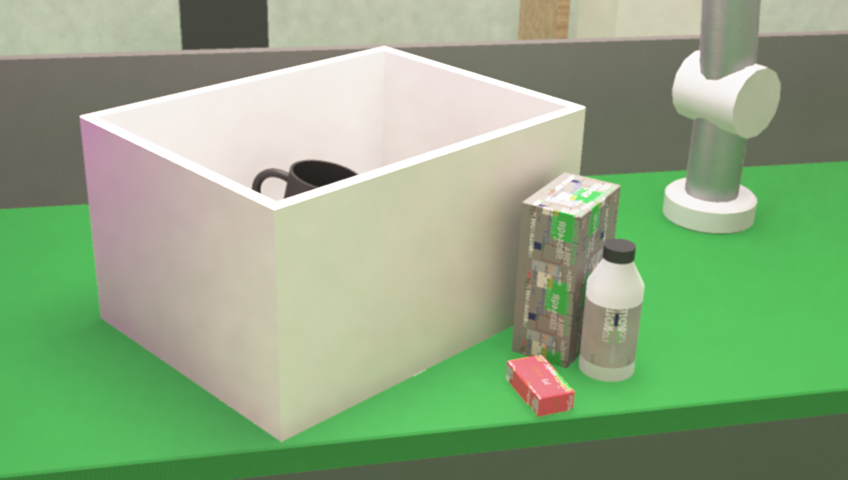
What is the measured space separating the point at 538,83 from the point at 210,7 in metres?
1.642

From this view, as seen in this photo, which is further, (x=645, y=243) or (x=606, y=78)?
(x=606, y=78)

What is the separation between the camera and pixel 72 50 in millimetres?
4346

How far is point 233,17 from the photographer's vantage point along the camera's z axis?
10.108 feet

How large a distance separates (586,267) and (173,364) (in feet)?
1.339

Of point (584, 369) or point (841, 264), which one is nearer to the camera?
point (584, 369)

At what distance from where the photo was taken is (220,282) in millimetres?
976

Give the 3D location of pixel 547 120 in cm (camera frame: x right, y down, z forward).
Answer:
(12.2, -11.8, 110.6)

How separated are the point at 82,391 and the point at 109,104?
595mm

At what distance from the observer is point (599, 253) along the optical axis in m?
1.102

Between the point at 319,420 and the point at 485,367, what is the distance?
7.26 inches

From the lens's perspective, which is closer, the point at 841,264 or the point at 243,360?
the point at 243,360

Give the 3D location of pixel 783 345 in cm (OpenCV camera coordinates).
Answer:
(37.0, 10.9, 115.7)

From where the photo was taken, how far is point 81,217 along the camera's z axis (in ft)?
4.587

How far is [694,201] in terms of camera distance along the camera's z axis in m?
1.410

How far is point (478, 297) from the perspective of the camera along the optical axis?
111.8cm

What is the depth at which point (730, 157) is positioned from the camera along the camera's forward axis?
1.385 meters
